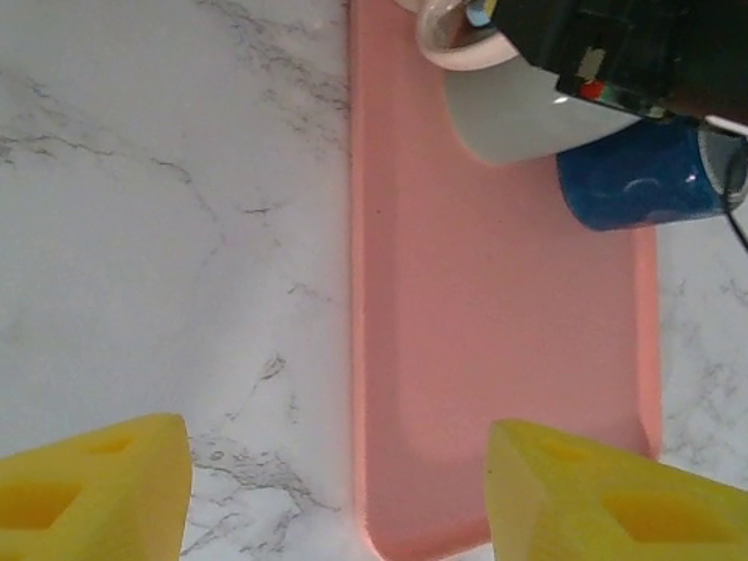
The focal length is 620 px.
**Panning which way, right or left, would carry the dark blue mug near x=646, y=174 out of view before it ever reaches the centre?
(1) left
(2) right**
1

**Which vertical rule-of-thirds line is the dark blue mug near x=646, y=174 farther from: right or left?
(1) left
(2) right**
1

